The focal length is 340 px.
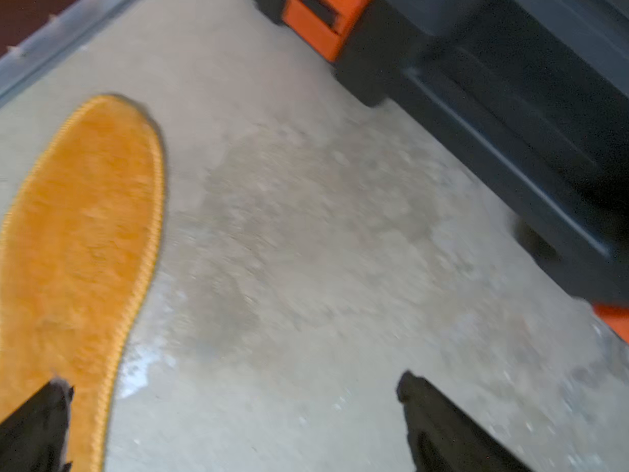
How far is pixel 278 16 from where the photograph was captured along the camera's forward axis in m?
0.191

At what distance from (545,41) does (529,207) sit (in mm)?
70

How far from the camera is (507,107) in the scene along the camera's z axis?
192mm

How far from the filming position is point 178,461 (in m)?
0.170

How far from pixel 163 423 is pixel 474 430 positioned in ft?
0.481

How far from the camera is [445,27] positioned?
15.6cm

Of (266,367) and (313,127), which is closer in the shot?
(266,367)

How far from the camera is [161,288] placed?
0.175 metres

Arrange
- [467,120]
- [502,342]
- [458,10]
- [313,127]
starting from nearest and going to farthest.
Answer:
[458,10], [467,120], [313,127], [502,342]

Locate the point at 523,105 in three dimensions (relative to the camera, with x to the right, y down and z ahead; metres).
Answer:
(0.100, -0.062, 0.191)

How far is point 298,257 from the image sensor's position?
0.201m

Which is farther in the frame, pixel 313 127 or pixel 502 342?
pixel 502 342

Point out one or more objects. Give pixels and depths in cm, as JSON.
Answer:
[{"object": "loose orange insole", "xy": [83, 234], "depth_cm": 15.8}, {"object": "counter", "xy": [284, 224], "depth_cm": 20.0}]

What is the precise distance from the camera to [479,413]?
22.3 cm

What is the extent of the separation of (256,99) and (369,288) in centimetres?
12.5

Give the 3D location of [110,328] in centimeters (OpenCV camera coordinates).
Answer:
(-10.2, 4.4, 15.9)

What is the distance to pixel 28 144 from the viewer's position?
0.522 ft

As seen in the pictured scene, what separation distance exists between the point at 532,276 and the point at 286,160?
0.164 metres
